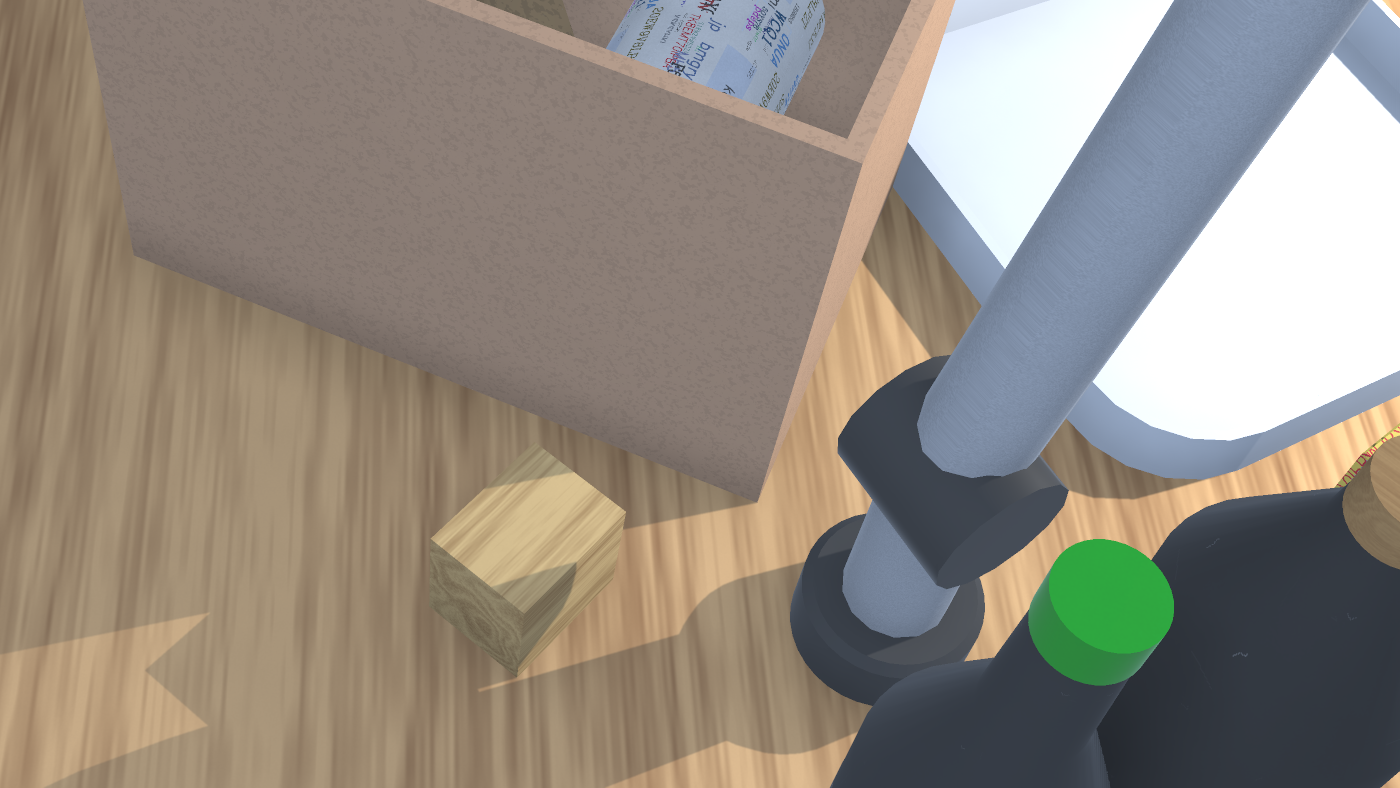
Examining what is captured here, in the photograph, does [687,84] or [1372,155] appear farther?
[1372,155]

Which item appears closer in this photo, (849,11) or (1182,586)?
(1182,586)

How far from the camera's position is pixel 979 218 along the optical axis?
0.880m

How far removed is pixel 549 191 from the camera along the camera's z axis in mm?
665

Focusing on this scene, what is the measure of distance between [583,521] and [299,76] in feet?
0.651

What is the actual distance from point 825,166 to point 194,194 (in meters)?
0.293

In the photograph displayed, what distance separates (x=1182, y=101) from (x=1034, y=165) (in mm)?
411

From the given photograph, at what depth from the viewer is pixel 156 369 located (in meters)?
0.772

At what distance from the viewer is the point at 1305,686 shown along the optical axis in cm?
46.4

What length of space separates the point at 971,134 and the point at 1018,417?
1.153 feet

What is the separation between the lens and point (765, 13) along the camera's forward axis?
732 millimetres

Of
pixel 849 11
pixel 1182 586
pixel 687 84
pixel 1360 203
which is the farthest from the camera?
pixel 1360 203

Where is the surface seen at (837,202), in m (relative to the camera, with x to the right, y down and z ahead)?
(0.047, -0.065, 0.614)

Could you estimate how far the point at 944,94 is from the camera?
36.43 inches

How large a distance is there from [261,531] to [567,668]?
138 mm

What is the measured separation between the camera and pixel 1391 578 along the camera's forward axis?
444 millimetres

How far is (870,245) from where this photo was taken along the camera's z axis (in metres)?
0.865

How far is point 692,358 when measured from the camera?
712 millimetres

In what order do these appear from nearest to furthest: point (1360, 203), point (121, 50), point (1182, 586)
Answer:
point (1182, 586) → point (121, 50) → point (1360, 203)

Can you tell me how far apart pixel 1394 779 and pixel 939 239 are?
31.5 cm

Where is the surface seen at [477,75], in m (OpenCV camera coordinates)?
(-0.078, -0.112, 0.630)

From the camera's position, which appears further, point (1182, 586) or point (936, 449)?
point (936, 449)

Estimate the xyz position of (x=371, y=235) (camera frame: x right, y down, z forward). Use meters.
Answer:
(-0.133, -0.064, 0.727)
